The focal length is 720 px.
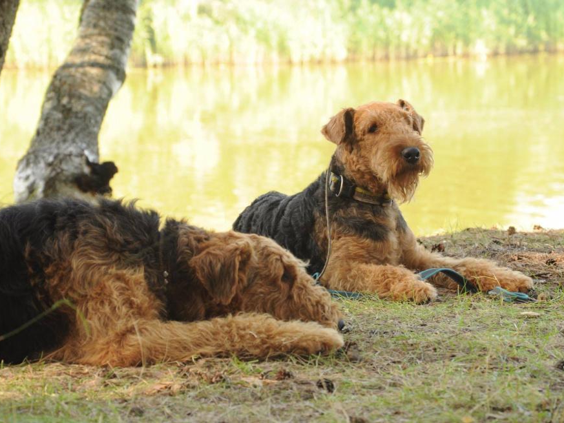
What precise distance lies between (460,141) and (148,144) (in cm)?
868

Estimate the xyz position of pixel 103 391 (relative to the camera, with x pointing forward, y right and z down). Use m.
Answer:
(3.44, -0.85, 0.86)

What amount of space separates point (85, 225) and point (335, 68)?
44364mm

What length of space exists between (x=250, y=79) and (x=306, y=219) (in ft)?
116

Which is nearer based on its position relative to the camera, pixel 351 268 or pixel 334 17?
pixel 351 268

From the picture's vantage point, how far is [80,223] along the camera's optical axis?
13.1 ft

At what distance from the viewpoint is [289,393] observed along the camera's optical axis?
327 cm

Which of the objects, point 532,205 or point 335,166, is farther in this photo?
point 532,205

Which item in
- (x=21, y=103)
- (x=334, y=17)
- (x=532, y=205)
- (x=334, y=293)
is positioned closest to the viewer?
(x=334, y=293)

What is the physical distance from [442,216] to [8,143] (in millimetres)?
12782

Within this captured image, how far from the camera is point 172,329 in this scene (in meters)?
3.85

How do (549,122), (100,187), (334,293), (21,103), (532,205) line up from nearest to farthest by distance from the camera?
(334,293)
(100,187)
(532,205)
(549,122)
(21,103)

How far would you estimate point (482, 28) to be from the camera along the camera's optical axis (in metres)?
54.4

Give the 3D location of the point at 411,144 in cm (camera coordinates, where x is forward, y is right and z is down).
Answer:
(557, 101, -52)

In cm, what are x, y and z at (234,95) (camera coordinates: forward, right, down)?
(3241, -215, -524)

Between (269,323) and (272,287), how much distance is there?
0.93 feet

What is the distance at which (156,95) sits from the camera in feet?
106

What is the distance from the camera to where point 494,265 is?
225 inches

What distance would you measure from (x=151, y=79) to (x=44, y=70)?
6.14 metres

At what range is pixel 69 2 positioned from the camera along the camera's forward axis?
130 feet

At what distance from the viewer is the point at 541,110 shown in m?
24.9

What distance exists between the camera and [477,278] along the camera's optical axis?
557cm
